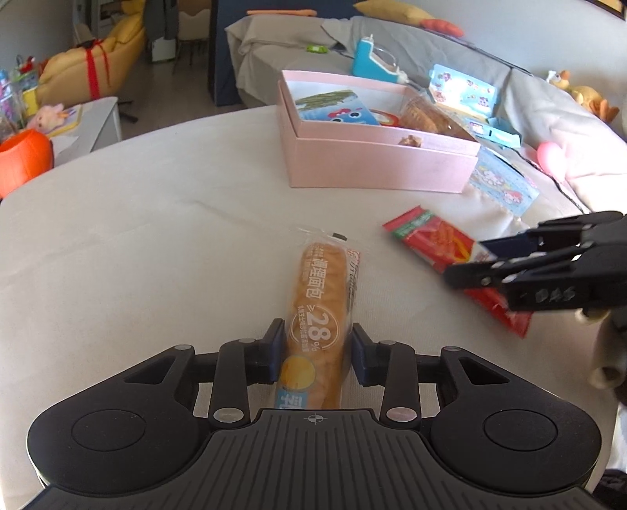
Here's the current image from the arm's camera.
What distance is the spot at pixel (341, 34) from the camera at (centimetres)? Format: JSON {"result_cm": 136.9}
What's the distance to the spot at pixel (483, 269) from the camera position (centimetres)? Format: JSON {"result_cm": 16.5}
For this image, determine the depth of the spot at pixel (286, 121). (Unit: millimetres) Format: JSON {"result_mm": 276}
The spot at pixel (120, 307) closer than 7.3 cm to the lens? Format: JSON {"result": false}
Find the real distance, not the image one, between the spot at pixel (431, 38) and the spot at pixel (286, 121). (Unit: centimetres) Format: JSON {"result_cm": 123.0}
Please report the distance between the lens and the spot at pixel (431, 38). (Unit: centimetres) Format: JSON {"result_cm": 96.9}
